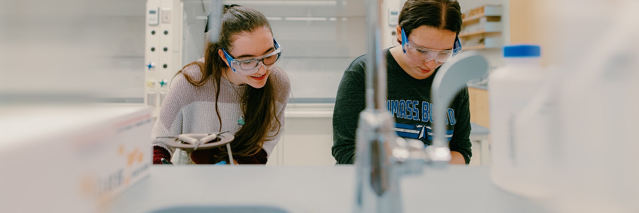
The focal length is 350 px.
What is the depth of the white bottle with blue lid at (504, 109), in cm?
53.3
